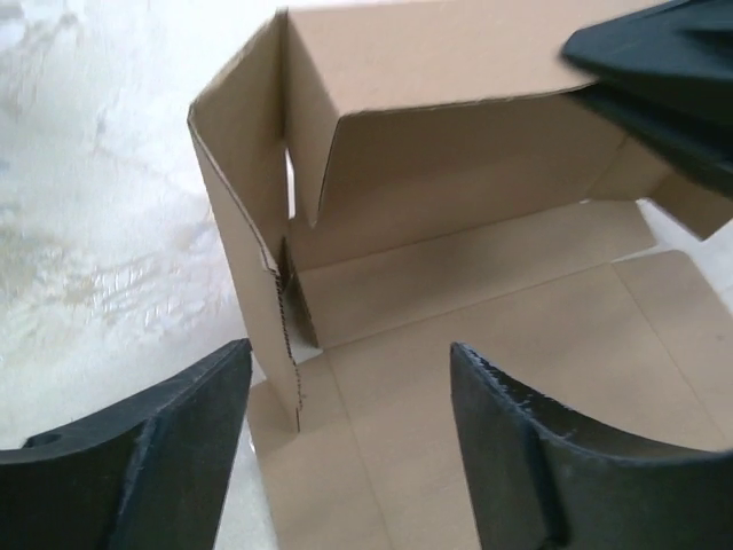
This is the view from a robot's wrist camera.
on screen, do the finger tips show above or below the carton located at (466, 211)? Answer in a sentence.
The finger tips appear below the carton located at (466, 211) in the image.
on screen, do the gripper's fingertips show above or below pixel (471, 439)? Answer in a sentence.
The gripper's fingertips appear above pixel (471, 439) in the image.
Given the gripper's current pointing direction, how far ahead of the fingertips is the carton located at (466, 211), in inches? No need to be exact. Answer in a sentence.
Measured along the approach axis, the fingertips are short of the carton located at (466, 211) by 7in.
